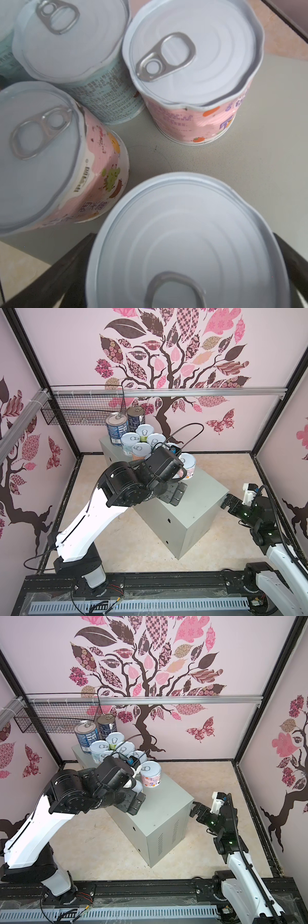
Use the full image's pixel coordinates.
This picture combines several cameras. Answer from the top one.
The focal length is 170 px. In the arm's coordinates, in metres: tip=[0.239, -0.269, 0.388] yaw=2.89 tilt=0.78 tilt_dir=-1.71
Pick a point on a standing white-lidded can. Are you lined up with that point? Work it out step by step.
Standing white-lidded can: pixel (186, 226)
Spot straight below the gripper: (178, 245)
Gap right in the image ≈ 0.006 m
Gap up in the image ≈ 0.012 m
Image right, in the arm's axes = (cos(yaw), sin(yaw)) = (cos(2.89), sin(2.89)) = (-0.969, 0.249)
Image up, in the arm's axes = (-sin(yaw), cos(yaw)) = (-0.249, -0.969)
Move = gap right × image right + gap up × image up = 0.006 × (-0.969, 0.249) + 0.012 × (-0.249, -0.969) = (-0.009, -0.010) m
New position = tip + move = (0.239, -0.269) + (-0.009, -0.010) = (0.230, -0.279) m
Distance to move = √((-0.009)² + (-0.010)²) = 0.013 m
Lined up (within 0.02 m)? 0.013 < 0.02, so yes
